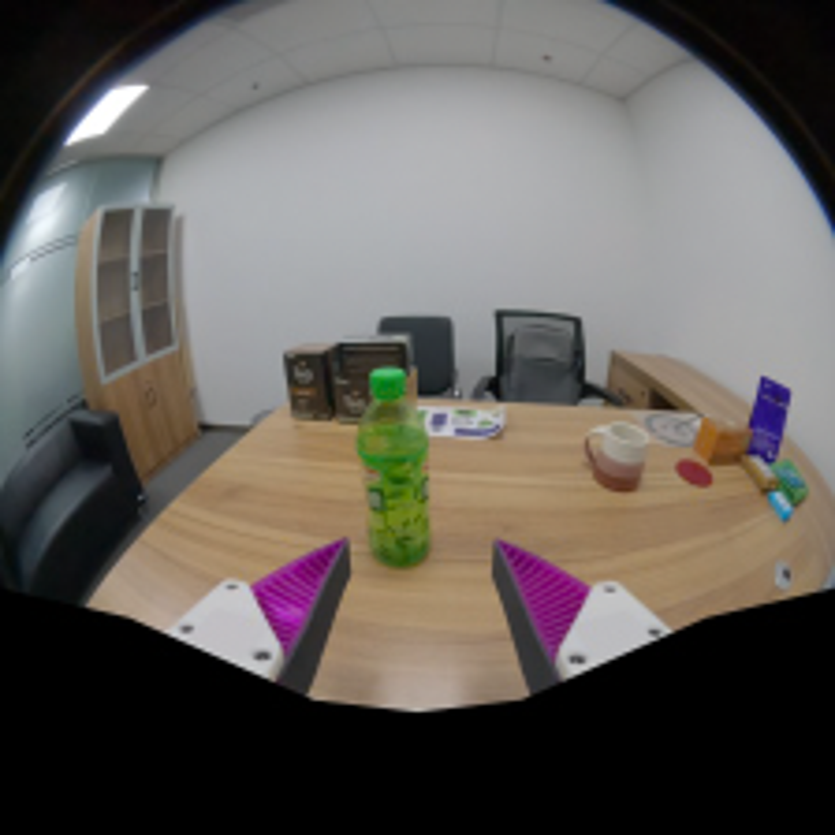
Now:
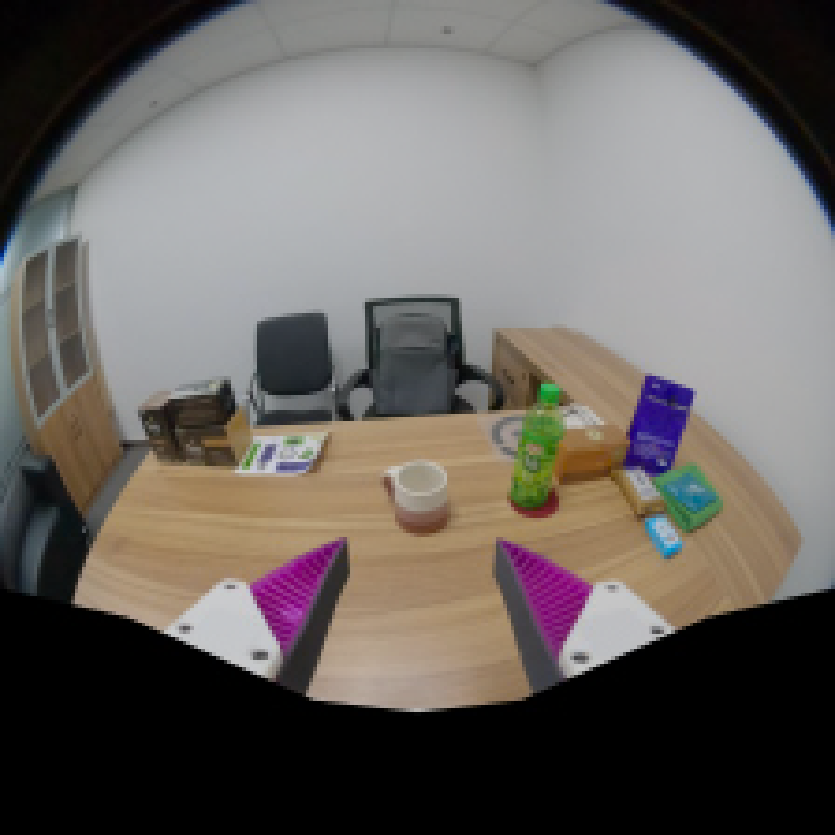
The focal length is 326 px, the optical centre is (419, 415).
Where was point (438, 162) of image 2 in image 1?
[556, 187]
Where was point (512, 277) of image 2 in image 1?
[622, 306]
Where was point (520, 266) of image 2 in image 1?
[628, 295]
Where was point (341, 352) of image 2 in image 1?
[457, 361]
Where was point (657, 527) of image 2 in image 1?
[778, 497]
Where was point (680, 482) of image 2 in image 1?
[784, 468]
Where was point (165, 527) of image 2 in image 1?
[314, 476]
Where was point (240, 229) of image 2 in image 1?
[364, 227]
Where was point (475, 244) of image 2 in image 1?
[590, 270]
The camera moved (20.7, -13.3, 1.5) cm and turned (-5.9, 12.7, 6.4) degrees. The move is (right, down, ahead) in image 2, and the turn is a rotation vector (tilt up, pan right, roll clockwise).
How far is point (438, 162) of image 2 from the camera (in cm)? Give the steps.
Match in image 1: (556, 187)
Lens distortion: too large to triangulate
Estimated depth ≈ 128.9 cm
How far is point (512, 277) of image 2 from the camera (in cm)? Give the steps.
Match in image 1: (622, 306)
Lens distortion: too large to triangulate
Estimated depth ≈ 162.8 cm
